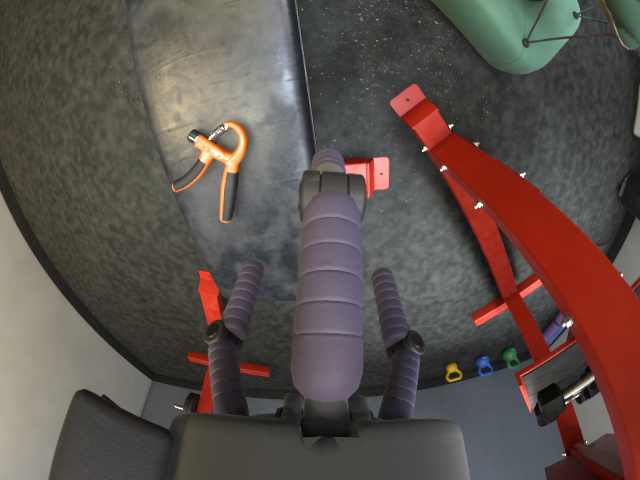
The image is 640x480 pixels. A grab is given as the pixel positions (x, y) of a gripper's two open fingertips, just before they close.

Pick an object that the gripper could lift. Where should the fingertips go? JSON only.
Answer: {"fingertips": [[195, 153], [246, 181]]}

